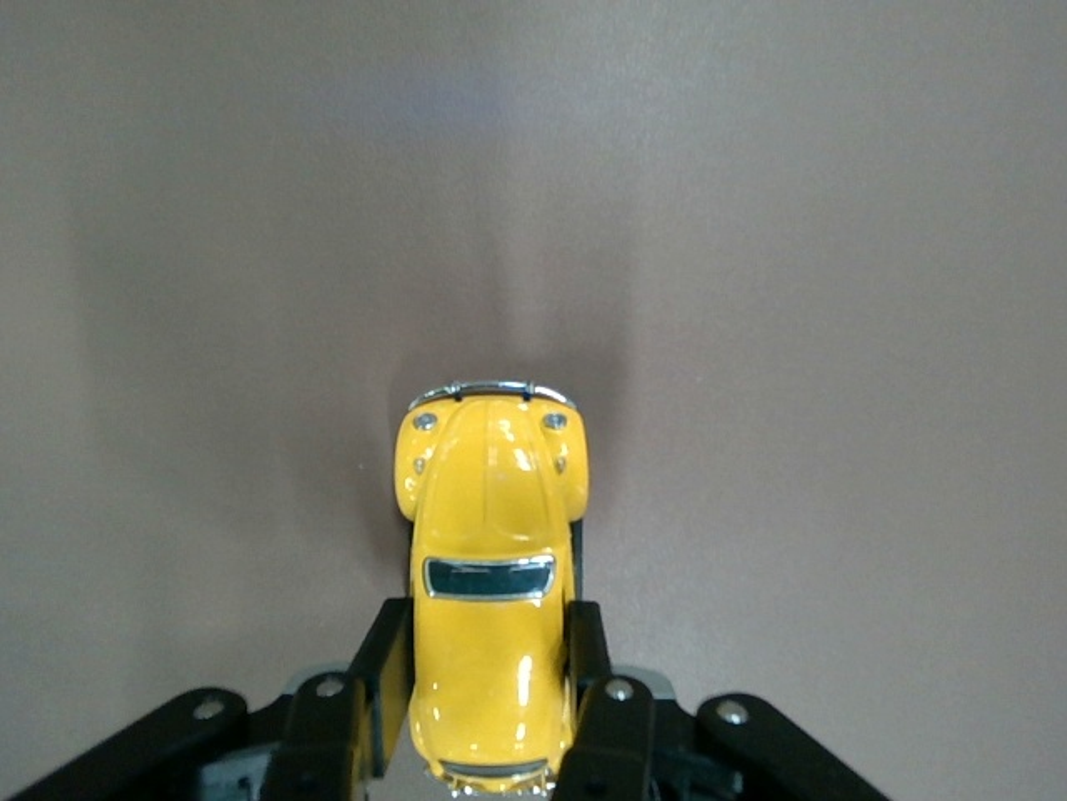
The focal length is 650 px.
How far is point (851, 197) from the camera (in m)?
0.160
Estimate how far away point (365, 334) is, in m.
0.159
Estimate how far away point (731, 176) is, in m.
0.158
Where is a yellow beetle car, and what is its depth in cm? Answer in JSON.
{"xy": [490, 476], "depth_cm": 14.3}
